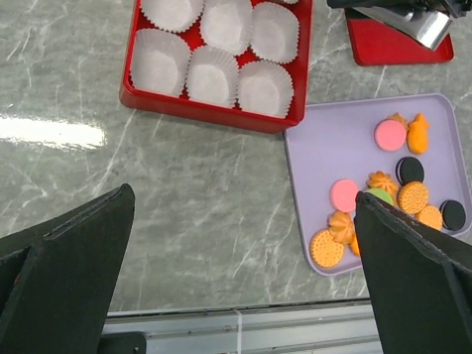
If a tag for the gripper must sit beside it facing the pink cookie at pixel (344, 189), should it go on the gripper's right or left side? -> Right
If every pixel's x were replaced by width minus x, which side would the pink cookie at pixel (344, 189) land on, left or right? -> Left
